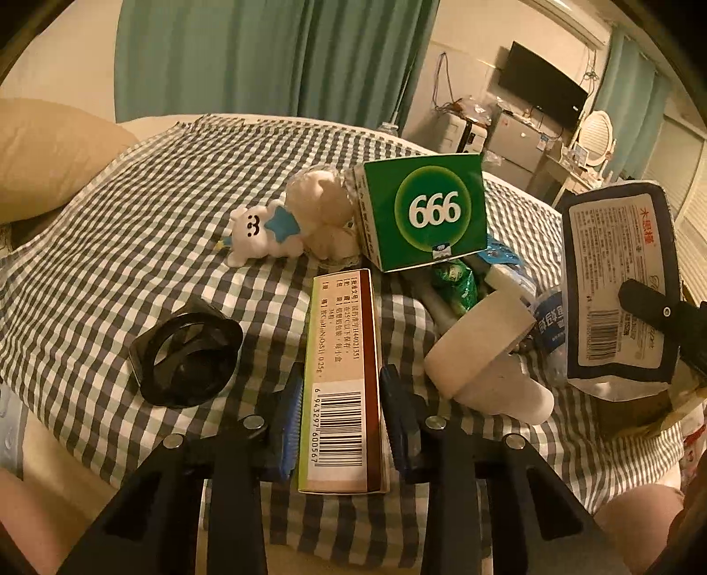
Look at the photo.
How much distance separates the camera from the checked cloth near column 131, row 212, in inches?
9.5in

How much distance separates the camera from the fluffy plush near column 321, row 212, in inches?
7.6in

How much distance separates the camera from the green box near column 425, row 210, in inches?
6.6in

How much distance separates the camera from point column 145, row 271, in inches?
7.7in

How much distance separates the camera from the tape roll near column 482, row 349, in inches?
5.2in

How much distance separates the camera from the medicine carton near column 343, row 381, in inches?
4.0in

